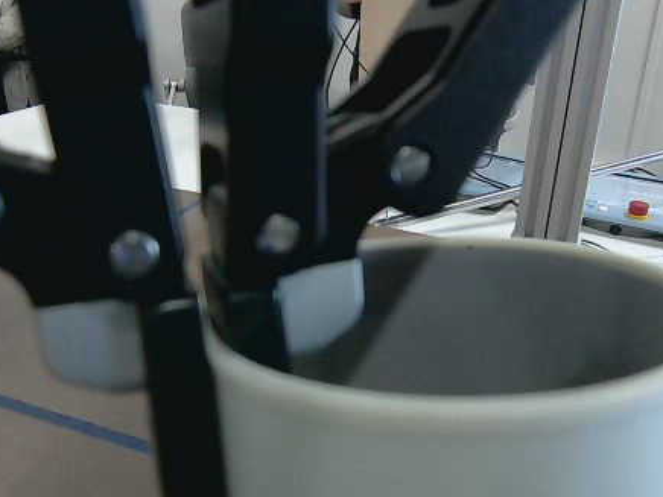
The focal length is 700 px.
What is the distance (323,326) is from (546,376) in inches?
2.41

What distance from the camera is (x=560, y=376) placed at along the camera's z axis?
0.487 ft

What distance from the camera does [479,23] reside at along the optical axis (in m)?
0.100

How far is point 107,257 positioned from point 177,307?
12 mm

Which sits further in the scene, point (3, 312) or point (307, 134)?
point (3, 312)

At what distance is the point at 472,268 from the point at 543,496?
6.7 centimetres

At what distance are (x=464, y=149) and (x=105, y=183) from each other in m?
0.052

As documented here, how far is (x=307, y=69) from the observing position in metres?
0.096

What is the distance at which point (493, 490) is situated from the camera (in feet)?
0.289

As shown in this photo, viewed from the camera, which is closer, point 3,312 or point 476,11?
point 476,11

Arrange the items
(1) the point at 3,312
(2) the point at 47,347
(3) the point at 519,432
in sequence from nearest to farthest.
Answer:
(3) the point at 519,432 < (2) the point at 47,347 < (1) the point at 3,312

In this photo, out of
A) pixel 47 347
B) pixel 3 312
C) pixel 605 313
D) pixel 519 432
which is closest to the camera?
pixel 519 432

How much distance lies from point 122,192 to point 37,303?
21 mm

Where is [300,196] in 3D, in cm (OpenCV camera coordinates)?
(-0.5, -0.8, 10.4)

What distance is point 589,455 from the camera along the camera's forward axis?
8.8 cm

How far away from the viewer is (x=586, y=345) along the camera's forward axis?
0.470 ft

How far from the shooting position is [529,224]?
0.677m

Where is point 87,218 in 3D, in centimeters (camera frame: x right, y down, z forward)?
(-3.3, -0.4, 9.7)

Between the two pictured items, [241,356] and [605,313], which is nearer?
[241,356]

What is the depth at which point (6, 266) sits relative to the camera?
0.100m

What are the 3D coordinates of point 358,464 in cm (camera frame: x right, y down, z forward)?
(0.3, 2.8, 9.0)

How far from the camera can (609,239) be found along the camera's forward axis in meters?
0.997

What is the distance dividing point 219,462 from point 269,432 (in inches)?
0.70
